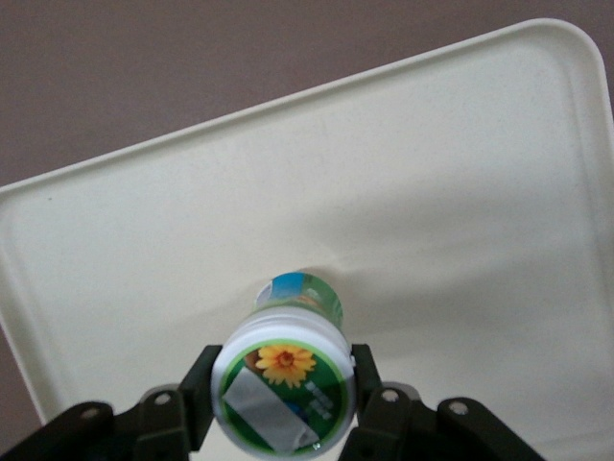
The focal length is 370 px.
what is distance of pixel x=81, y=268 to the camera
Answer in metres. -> approximately 0.239 metres
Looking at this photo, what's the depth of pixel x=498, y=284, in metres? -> approximately 0.223 metres
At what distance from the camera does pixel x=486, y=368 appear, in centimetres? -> approximately 23.1 centimetres
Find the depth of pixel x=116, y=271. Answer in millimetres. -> approximately 238 millimetres
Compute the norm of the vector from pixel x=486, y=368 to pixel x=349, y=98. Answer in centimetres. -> approximately 18.6 centimetres
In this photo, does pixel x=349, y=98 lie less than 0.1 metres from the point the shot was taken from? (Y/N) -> N
